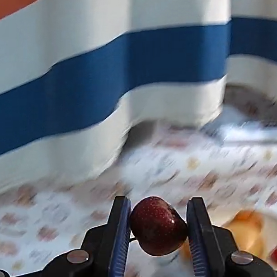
Along the viewing direction, how far away is the striped blanket at (84, 11)? Tell me briefly.
=> Looks like 20.9 cm.
How much jaw opening does the dark red fruit at (158, 226) require? Tell me briefly.
=> I'd say 2.1 cm.
Which is at a greater distance from the camera, the dark red fruit at (158, 226) or the tablecloth at (11, 237)? Tell me briefly.
=> Probably the tablecloth.
